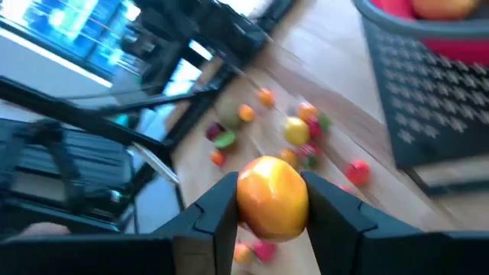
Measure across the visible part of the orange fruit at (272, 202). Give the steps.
True size ≈ 3.0 cm
Endpoints: (272, 156), (272, 241)
Apparent size = 241 - 156 = 85 px
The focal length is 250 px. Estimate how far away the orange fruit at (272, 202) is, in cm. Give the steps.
Depth = focal length * true size / apparent size = 250 * 3.0 / 85 = 8.8 cm
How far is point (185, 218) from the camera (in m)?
0.064
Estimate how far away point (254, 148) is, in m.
0.499
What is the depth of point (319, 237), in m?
0.083
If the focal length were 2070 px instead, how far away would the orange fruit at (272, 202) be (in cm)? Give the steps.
Depth = focal length * true size / apparent size = 2070 * 3.0 / 85 = 73.1 cm
